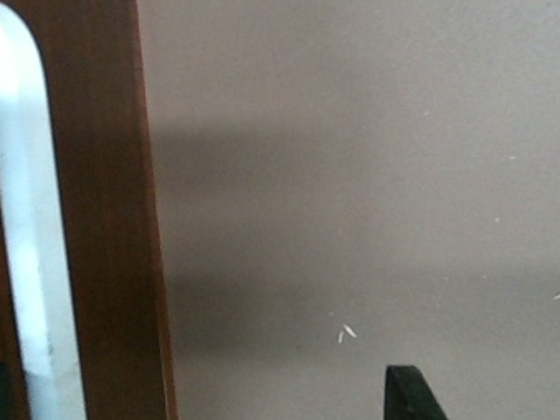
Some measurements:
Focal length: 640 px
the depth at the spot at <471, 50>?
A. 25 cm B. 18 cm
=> A. 25 cm
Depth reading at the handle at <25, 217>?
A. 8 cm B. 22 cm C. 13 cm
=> C. 13 cm
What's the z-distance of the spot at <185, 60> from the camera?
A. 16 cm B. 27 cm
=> B. 27 cm
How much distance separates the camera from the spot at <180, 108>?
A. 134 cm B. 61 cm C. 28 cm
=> C. 28 cm
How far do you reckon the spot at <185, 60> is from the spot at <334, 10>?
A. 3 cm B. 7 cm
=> B. 7 cm
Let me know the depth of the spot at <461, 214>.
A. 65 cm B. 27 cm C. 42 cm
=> B. 27 cm
